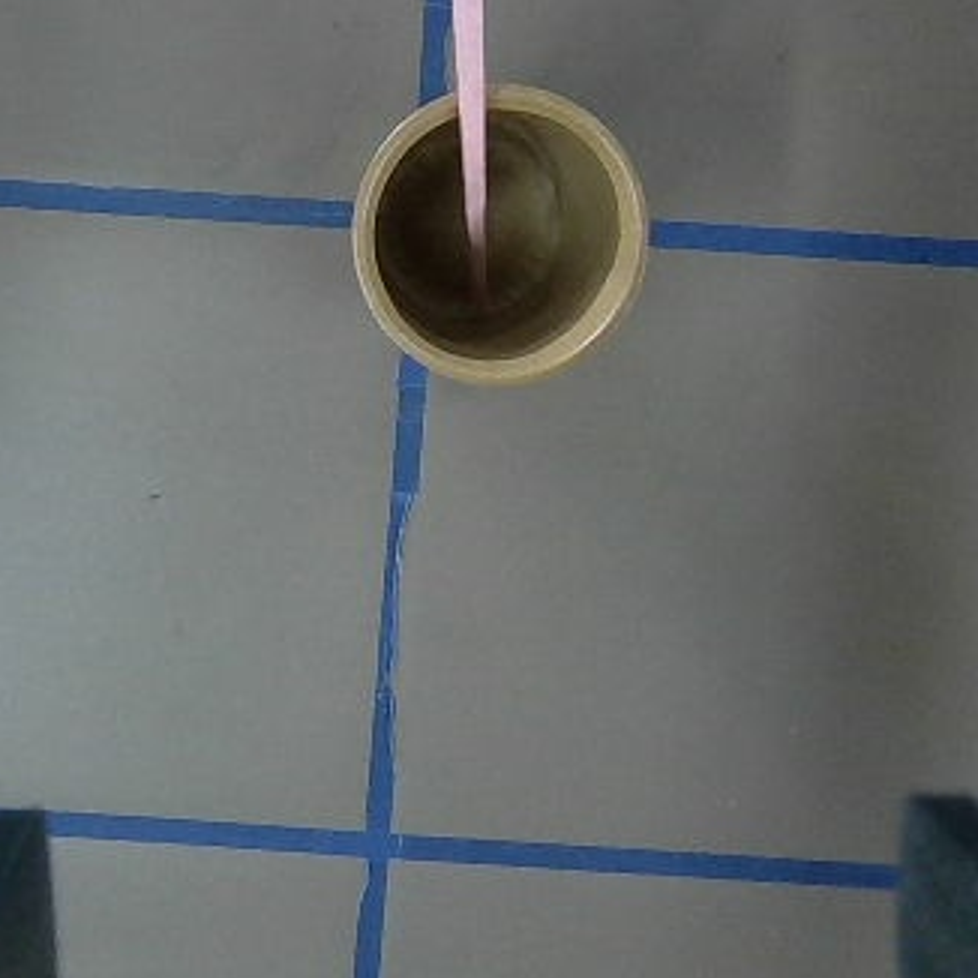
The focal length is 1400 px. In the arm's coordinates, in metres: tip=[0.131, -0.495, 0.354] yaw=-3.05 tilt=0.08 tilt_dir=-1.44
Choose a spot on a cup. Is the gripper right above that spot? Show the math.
Cup: at (580, 253)
Spot straight below the gripper: (403, 452)
Gap right in the image ≈ 0.057 m
Gap up in the image ≈ 0.070 m
Image right, in the arm's axes = (cos(yaw), sin(yaw)) = (cos(-3.05), sin(-3.05)) = (-0.996, -0.091)
Image up, in the arm's axes = (-sin(yaw), cos(yaw)) = (0.091, -0.996)
Move = gap right × image right + gap up × image up = 0.057 × (-0.996, -0.091) + 0.070 × (0.091, -0.996) = (-0.050, -0.075) m
Goal = tip + move = (0.131, -0.495) + (-0.050, -0.075) = (0.081, -0.570) m
Length of the move = √((-0.050)² + (-0.075)²) = 0.090 m
Lined up (within 0.02 m)? 0.090 ≥ 0.02, so no
